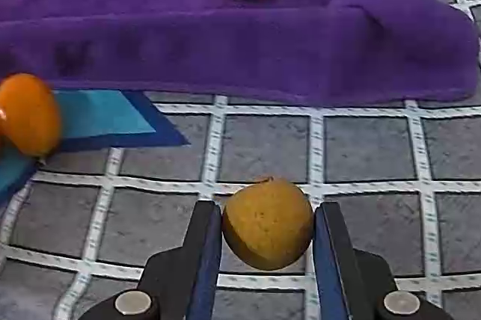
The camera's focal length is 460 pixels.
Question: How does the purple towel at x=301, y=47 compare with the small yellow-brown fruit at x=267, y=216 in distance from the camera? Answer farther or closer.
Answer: Farther.

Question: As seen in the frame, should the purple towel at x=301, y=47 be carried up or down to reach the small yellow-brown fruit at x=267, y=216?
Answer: Down.

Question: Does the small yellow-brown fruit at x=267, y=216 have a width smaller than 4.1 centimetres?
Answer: Yes.

